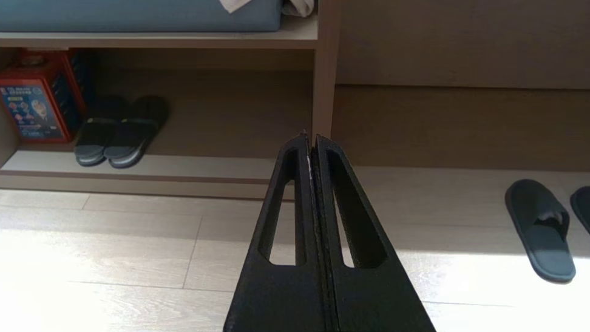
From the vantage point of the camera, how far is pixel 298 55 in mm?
1247

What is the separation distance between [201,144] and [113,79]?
0.468 meters

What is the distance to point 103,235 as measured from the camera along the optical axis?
2.959ft

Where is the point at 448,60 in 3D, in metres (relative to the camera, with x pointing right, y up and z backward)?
(0.485, 0.334, -1.270)

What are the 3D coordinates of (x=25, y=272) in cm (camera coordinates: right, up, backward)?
(-59.0, -23.2, -82.9)

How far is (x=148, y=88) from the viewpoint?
121.1 centimetres

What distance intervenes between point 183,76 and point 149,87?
116 millimetres

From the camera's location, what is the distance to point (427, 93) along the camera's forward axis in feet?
4.291

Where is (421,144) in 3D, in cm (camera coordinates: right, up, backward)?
(35.8, 6.3, -113.7)

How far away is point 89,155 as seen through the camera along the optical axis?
0.953 metres

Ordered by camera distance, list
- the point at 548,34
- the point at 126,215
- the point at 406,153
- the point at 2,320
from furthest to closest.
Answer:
the point at 548,34
the point at 406,153
the point at 126,215
the point at 2,320

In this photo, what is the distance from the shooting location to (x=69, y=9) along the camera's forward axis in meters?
0.690

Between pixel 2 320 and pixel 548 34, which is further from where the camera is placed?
pixel 548 34

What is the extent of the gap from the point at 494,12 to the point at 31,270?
1.379 meters

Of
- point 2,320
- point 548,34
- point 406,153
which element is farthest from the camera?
point 548,34

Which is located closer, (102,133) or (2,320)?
(2,320)

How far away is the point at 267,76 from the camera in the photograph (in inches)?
49.53

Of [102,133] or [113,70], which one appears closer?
[102,133]

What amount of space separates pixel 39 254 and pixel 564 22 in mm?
1525

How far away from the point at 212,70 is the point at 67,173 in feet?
1.829

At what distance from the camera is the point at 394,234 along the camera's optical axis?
916mm

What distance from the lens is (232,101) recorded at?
116.4cm

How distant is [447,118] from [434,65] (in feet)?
0.628
